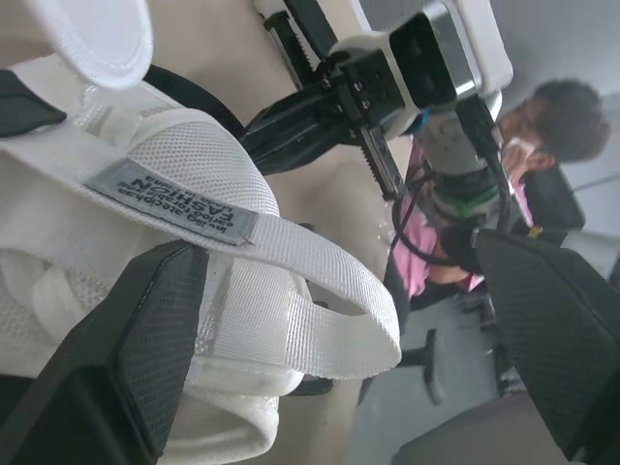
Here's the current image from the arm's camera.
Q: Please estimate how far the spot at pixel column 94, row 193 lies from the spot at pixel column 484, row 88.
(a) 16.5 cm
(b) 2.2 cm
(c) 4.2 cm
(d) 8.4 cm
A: a
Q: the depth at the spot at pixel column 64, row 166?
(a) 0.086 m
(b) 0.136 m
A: a
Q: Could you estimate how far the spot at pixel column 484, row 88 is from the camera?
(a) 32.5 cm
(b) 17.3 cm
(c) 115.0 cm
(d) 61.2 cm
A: b
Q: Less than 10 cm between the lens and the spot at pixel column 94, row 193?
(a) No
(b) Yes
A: b
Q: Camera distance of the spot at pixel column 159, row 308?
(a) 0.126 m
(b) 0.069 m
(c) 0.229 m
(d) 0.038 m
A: b
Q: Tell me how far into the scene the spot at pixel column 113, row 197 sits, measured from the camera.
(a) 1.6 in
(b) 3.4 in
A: b
